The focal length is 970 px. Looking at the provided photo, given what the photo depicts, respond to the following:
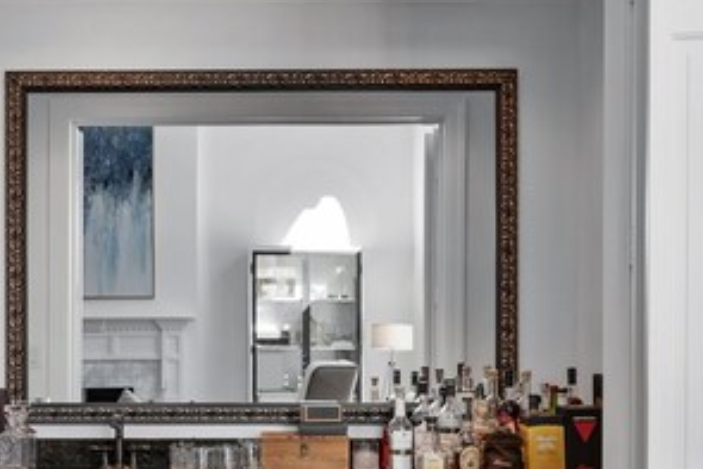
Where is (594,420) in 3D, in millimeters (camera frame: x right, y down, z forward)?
(802, 622, 3269)

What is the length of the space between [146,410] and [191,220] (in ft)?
2.51

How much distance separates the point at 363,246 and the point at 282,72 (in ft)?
2.40

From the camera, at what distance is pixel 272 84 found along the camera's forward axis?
3.77 m

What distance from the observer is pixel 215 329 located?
145 inches

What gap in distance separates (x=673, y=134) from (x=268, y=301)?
182cm

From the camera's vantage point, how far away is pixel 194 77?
12.3ft

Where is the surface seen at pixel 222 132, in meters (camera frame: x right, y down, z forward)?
(-0.50, -0.39, 3.79)

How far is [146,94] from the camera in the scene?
3752 mm

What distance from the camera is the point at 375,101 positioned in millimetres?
3829

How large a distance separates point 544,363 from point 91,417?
5.72 ft

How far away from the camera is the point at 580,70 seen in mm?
3892

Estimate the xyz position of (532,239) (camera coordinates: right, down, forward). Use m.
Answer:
(0.69, 0.03, 3.83)

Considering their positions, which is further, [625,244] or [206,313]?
[206,313]

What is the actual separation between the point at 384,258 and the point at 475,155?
53 centimetres

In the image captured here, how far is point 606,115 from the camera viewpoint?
2494 mm

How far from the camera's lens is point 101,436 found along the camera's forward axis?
11.6 feet

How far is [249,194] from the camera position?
377cm

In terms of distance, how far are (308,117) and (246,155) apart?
278mm

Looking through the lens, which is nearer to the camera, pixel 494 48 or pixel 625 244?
pixel 625 244

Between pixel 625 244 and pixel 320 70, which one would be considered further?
pixel 320 70
